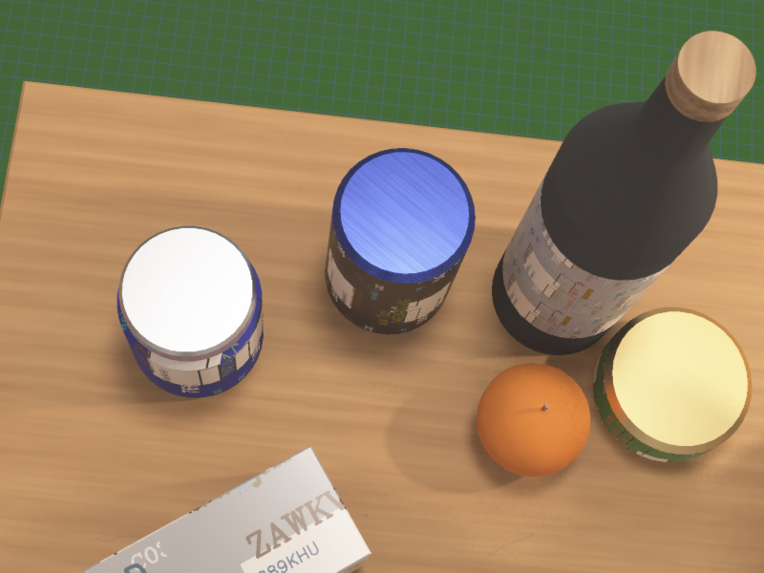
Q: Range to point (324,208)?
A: About 78.8 cm
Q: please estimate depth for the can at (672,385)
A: About 73.7 cm
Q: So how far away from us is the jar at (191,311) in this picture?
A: About 66.6 cm
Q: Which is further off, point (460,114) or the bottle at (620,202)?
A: Point (460,114)
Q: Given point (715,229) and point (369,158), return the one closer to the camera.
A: Point (369,158)
